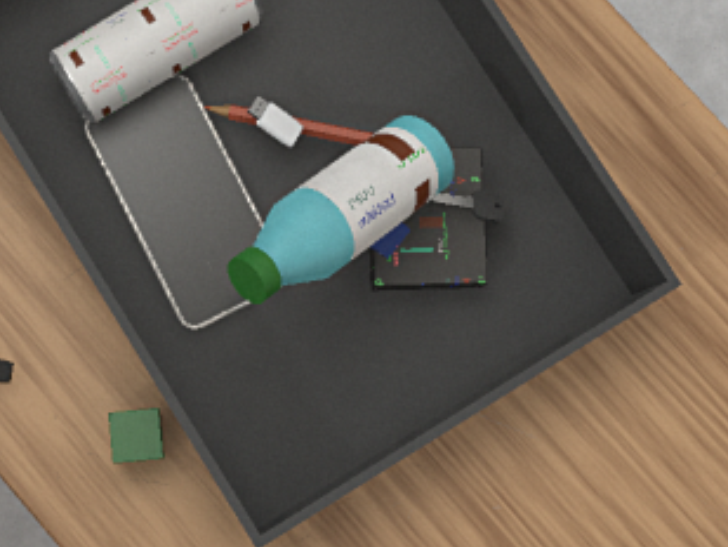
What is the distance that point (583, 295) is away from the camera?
93.8cm

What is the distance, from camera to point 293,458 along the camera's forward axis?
90.3cm

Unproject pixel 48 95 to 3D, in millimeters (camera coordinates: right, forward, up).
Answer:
(-209, 916, 118)

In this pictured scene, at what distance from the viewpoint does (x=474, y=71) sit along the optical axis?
37.39 inches

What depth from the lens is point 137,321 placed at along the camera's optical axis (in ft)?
2.96

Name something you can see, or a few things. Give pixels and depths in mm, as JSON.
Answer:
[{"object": "phone", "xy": [180, 196], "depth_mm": 909}]

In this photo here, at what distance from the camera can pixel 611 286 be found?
0.94 m

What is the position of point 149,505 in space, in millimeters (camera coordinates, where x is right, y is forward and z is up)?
(-137, 892, -149)

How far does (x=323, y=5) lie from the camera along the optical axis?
945mm

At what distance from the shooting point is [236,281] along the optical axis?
2.595ft

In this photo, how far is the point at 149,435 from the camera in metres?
0.87
